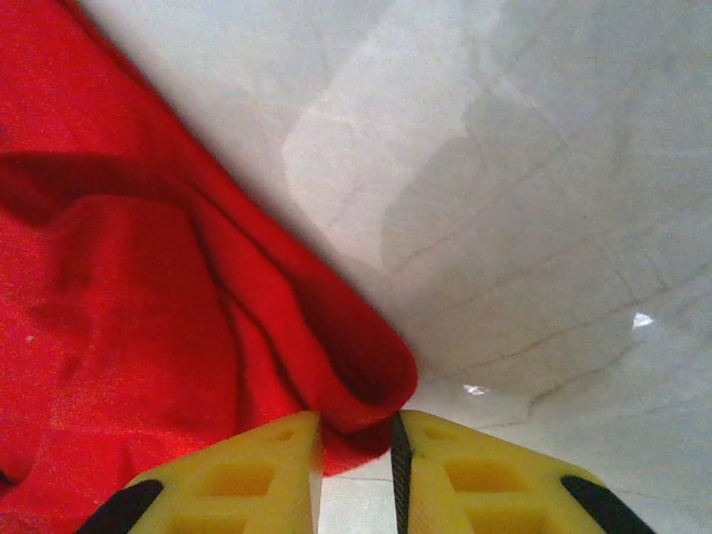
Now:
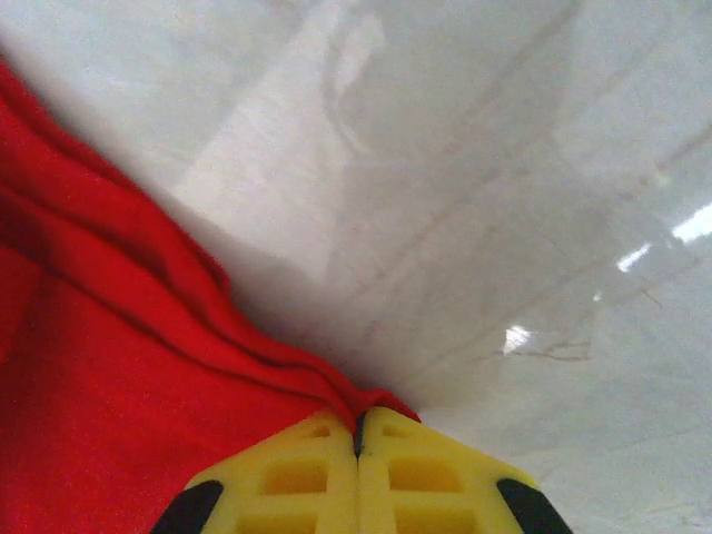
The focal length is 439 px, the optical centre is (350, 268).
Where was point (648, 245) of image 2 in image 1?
out of view
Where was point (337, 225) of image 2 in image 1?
[618, 226]
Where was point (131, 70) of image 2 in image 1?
[386, 34]
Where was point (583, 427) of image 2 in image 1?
out of view
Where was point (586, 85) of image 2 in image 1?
out of view
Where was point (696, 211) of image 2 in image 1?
out of view
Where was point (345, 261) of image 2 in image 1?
[615, 270]
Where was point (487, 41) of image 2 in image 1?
out of view
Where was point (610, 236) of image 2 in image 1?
out of view
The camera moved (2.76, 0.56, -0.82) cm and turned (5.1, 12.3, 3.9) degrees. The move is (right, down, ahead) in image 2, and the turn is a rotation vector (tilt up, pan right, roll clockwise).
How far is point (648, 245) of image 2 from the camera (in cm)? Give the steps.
In image 1: out of view, so can't triangulate
Depth ≈ 7.1 cm
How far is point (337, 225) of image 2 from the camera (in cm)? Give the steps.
In image 1: (618, 226)
Lens distortion: small
Without the rotation = (618, 226) rotated by (-5.1, -12.3, -3.9) degrees = (499, 254)
Disparity in x = 499 - 337 = 162 px
Pixels from centre = 499 - 350 = 149 px
Depth = (focal length · move right - pixels from centre · move ahead) / disparity = (439 · 2.76 - 149 · (-0.82)) / 162 = (1211.64 - (-122.18)) / 162 = 1333.82 / 162 = 8.2 cm
